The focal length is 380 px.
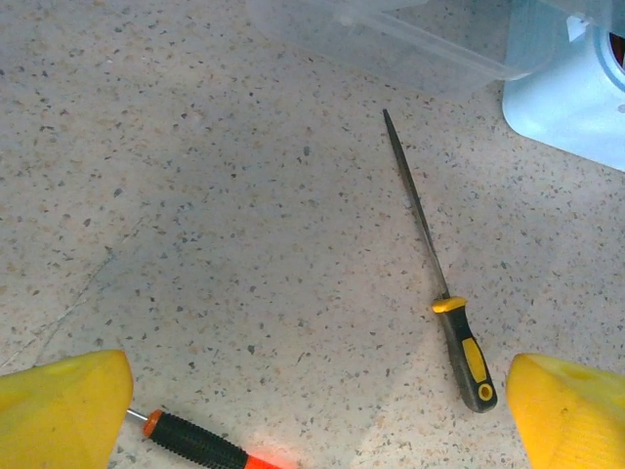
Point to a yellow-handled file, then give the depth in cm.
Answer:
(467, 357), 19.7 cm

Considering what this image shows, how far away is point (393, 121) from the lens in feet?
0.722

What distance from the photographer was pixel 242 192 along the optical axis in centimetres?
19.1

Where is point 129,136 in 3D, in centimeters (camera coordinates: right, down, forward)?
(-8.7, -4.7, 18.0)

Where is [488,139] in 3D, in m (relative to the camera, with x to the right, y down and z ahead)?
(0.111, -0.059, 0.237)

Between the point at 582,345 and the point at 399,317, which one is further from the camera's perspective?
the point at 582,345

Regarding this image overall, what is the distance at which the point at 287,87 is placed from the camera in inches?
8.08

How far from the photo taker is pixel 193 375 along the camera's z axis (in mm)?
174

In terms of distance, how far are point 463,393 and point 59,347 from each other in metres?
0.198

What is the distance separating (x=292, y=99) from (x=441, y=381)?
17.4 cm

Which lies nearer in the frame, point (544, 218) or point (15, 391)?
point (15, 391)

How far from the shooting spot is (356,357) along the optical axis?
196 millimetres

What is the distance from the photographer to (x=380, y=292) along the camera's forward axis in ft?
0.670

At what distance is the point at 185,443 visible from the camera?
0.522ft

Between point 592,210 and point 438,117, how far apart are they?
126 mm

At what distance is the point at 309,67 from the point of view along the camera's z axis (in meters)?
0.210

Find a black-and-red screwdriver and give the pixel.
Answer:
[195,445]

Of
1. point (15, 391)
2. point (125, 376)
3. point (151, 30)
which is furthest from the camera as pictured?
point (151, 30)

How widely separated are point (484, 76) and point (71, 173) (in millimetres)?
204
